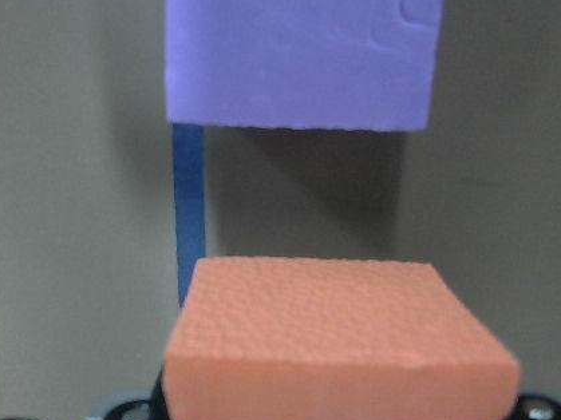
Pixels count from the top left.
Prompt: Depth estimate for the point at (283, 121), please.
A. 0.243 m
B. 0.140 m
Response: B

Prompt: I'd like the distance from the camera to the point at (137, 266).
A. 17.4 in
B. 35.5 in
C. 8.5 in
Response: C

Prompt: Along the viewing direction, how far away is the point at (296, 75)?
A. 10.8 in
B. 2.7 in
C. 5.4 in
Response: C

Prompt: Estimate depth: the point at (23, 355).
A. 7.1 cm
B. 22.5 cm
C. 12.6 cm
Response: B

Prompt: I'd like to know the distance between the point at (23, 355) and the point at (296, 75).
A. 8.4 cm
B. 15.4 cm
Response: B

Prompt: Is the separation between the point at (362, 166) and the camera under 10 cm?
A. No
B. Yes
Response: A

